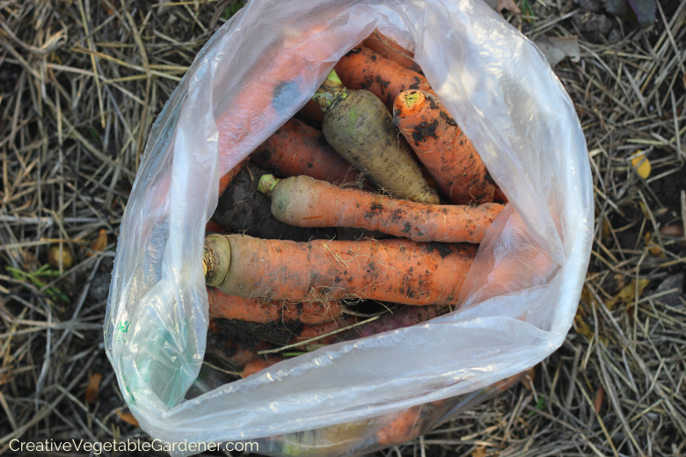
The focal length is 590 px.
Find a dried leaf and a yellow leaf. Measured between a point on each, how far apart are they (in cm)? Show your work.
Dried leaf: at (558, 48), depth ≈ 44.7 cm
Yellow leaf: at (627, 293), depth ≈ 44.6 cm
Offset in the image plane ≈ 19.3 cm
Depth offset = 44.7 - 44.6 = 0.1 cm
Total distance = sqrt(offset in the image plane^2 + depth offset^2) = sqrt(19.3^2 + 0.1^2) = 19.3 cm
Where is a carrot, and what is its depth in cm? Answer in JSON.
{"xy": [338, 269], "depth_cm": 38.0}
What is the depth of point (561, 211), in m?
0.338
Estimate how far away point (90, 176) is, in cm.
45.8
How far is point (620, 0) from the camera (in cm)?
43.8
